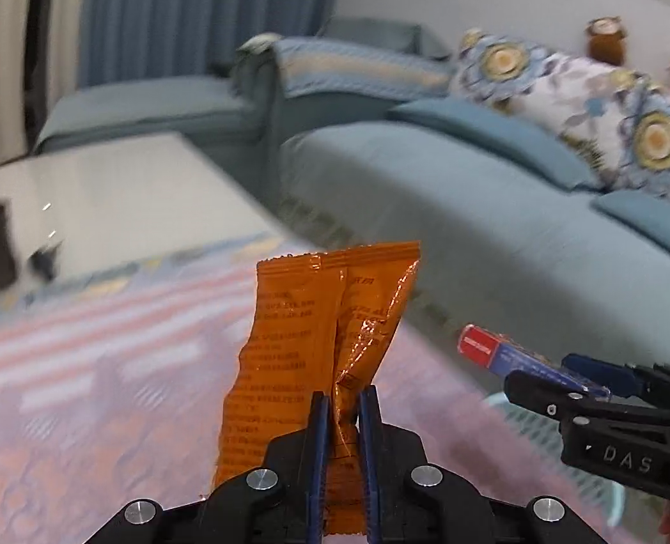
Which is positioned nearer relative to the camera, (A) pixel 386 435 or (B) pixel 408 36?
(A) pixel 386 435

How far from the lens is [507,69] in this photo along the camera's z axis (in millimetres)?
1057

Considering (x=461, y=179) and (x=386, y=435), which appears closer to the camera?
(x=386, y=435)

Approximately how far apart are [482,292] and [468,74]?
90.7cm

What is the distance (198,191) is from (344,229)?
406 mm

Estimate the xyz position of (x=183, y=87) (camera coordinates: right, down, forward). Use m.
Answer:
(-0.630, -0.779, 1.429)

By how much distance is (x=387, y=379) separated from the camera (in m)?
0.32

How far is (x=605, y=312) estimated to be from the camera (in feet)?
1.56

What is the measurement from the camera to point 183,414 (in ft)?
0.87

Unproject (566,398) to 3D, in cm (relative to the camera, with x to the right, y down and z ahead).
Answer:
(10.2, 5.4, 14.5)

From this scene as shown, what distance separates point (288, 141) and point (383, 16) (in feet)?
4.30

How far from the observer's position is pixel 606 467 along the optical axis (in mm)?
108

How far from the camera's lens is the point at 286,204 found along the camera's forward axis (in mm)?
1155

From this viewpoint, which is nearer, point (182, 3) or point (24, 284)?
point (24, 284)

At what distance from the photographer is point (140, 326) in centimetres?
33.3

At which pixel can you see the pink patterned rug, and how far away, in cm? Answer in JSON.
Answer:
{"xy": [27, 426], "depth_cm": 21.8}

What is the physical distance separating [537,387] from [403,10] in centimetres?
208.8

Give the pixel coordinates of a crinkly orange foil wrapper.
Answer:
[321,330]

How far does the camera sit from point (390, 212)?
0.80 meters
